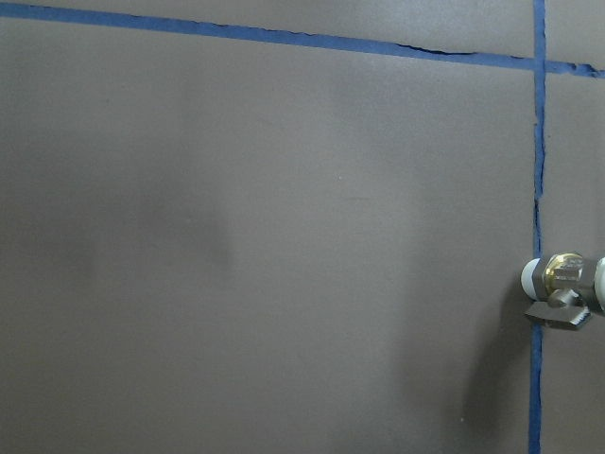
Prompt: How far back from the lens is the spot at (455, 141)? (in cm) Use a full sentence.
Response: From where the picture was taken, the spot at (455, 141) is about 33.0 centimetres away.

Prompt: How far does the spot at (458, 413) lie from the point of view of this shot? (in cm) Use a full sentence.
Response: Looking through the camera, the spot at (458, 413) is about 31.6 centimetres away.

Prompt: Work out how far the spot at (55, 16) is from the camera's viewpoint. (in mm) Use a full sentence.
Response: The spot at (55, 16) appears at a camera distance of 299 millimetres.

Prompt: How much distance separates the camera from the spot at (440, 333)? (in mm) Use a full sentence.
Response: The z-distance from the camera to the spot at (440, 333) is 319 millimetres.

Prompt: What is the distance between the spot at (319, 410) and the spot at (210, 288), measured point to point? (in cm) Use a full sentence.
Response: The spot at (319, 410) and the spot at (210, 288) sit about 11.4 centimetres from each other.

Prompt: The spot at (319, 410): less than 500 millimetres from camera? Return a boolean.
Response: true

